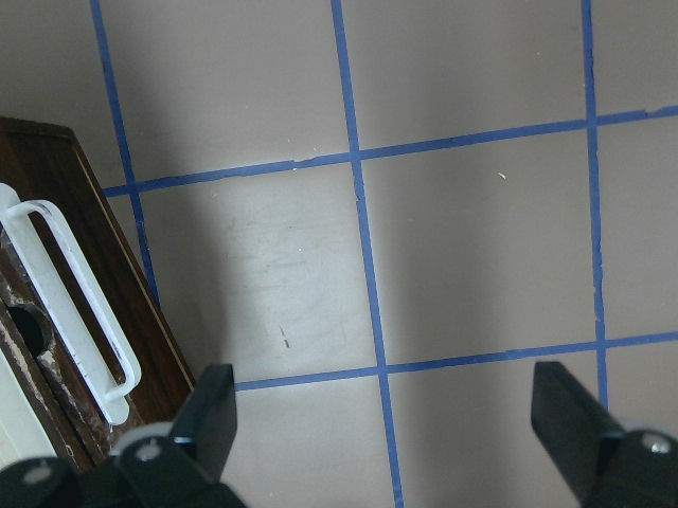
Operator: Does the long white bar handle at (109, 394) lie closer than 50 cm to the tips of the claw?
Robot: yes
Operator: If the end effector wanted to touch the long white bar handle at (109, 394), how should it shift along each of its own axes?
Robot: 19.8 cm left, 11.4 cm down and 19.6 cm forward
